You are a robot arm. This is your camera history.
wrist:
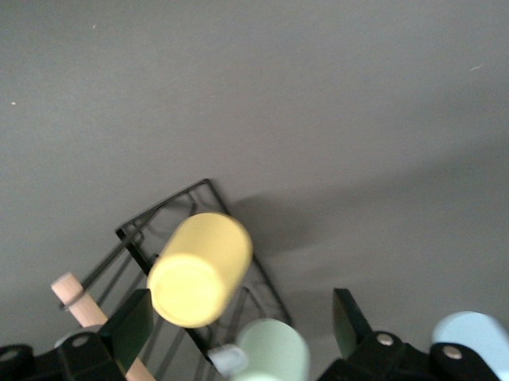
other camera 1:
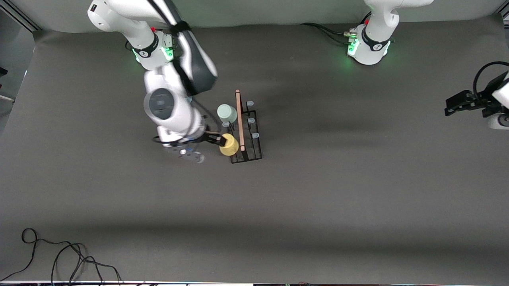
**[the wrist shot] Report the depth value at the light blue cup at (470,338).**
Around 364 mm

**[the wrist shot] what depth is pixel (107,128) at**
Around 342 mm

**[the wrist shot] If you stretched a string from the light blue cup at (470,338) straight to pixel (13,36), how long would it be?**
Around 610 mm

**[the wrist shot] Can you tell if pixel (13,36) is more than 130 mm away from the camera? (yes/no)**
Yes

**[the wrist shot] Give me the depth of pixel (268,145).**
Around 340 mm

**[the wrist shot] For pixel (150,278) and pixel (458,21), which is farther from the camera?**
Pixel (458,21)

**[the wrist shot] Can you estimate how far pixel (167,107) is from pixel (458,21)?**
Around 302 mm

